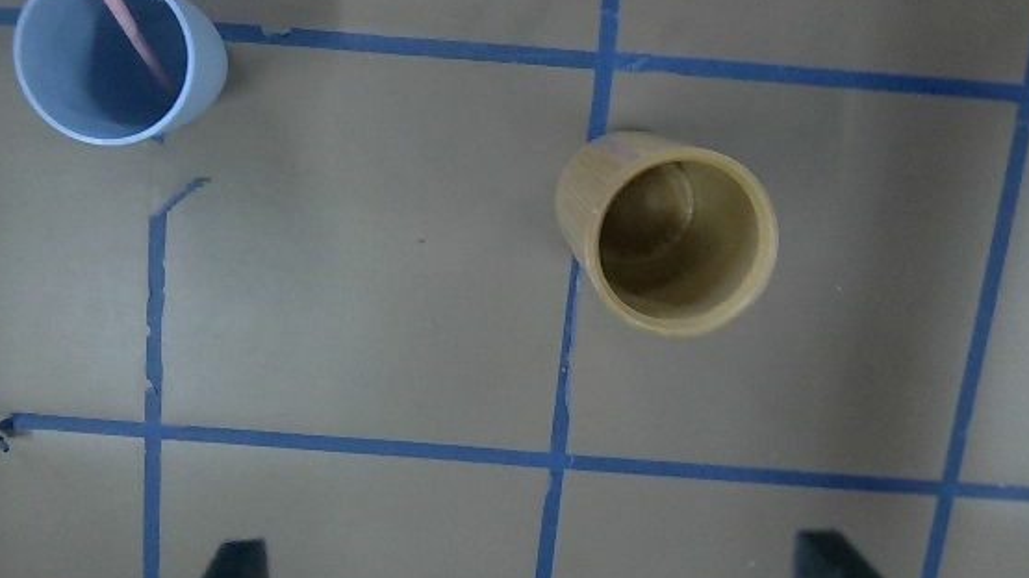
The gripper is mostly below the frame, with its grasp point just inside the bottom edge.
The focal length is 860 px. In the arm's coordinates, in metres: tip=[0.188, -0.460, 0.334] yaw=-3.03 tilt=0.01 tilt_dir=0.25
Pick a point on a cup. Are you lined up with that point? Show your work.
Cup: pixel (666, 223)
Going straight down, the gripper lands at: (490, 277)
Offset right in the picture ≈ 0.097 m
Offset up in the picture ≈ 0.030 m
Picture right, in the arm's axes = (cos(yaw), sin(yaw)) = (cos(-3.03), sin(-3.03)) = (-0.994, -0.111)
Picture up, in the arm's axes = (-sin(yaw), cos(yaw)) = (0.111, -0.994)
Move = offset right * picture right + offset up * picture up = 0.097 * (-0.994, -0.111) + 0.030 * (0.111, -0.994) = (-0.093, -0.041) m
Goal = tip + move = (0.188, -0.460) + (-0.093, -0.041) = (0.095, -0.501) m
Distance to move = sqrt((-0.093)^2 + (-0.041)^2) = 0.102 m
Lined up (within 0.02 m)? 0.102 >= 0.02, so no
